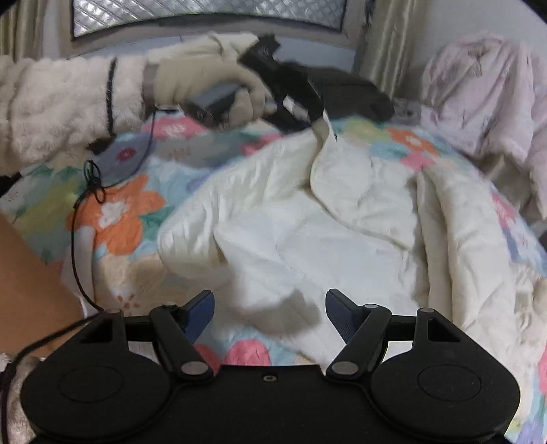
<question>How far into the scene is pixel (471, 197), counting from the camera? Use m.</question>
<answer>approx. 0.289 m</answer>
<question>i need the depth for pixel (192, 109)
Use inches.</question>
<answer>approx. 10.1 in</answer>
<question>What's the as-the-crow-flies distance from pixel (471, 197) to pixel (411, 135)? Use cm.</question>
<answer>approx. 49.4 cm</answer>
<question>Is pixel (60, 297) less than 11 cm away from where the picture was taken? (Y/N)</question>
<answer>N</answer>
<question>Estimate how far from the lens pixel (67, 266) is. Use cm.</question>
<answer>approx. 27.5 cm</answer>
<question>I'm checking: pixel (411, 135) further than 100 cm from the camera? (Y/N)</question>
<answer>N</answer>
